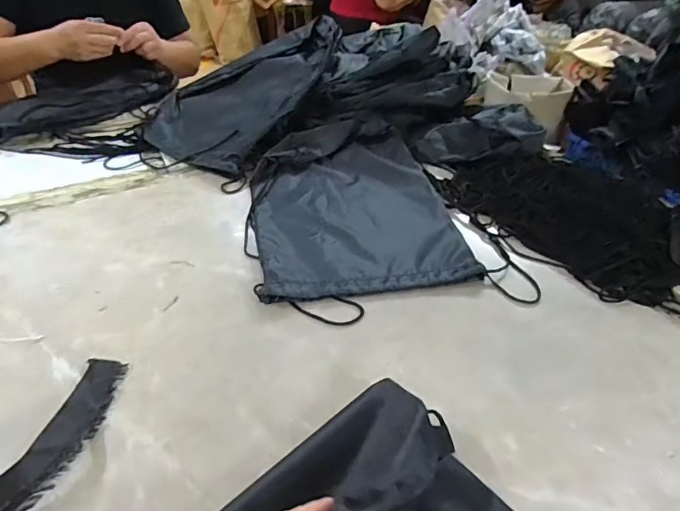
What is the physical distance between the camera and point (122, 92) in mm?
980

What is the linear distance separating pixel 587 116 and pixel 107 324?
163.3 cm

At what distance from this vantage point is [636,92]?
4.620ft

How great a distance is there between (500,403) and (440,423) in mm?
88

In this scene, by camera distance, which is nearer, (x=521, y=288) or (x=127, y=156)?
(x=521, y=288)

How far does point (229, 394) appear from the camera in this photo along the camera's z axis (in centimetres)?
46.7

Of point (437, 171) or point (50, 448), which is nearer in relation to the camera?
point (50, 448)

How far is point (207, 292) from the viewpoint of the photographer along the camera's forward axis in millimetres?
570

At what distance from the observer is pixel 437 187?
2.459 feet

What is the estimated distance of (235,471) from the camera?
40.6 centimetres

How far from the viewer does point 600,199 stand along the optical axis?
62.4cm

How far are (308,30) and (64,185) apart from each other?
55.3 cm

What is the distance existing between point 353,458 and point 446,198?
45.0 cm

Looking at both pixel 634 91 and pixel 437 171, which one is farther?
pixel 634 91

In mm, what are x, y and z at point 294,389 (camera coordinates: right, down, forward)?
(-45, 133, 469)

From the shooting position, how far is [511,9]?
1.857 metres

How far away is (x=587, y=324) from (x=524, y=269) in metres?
0.105

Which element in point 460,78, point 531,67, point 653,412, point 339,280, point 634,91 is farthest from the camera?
point 531,67

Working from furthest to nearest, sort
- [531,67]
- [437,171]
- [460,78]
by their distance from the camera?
[531,67] > [460,78] > [437,171]

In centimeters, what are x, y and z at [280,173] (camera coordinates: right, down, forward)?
(-9.8, -13.3, 77.1)

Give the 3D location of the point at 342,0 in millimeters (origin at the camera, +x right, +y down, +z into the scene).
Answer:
(11, -1103, 2048)

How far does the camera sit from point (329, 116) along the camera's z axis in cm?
85.8

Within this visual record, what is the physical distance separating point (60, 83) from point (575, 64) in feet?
5.756
